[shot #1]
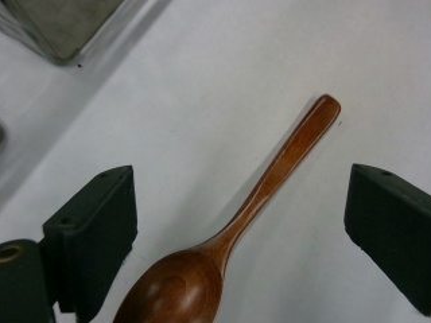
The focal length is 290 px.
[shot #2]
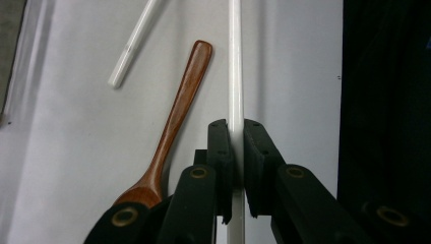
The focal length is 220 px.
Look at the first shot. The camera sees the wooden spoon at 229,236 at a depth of 152 millimeters.
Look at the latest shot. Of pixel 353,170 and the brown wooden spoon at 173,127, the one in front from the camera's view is the brown wooden spoon at 173,127.
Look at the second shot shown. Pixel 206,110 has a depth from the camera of 172 millimeters.
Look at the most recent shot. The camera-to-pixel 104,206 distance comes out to 165 millimeters.
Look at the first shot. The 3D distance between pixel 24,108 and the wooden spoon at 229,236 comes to 134 millimeters.
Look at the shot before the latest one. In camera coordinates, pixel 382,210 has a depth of 82 millimeters.
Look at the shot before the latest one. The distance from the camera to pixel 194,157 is 167 millimeters.
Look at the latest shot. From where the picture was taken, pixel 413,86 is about 194 millimeters away.
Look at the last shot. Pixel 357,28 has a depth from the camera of 223 millimeters.
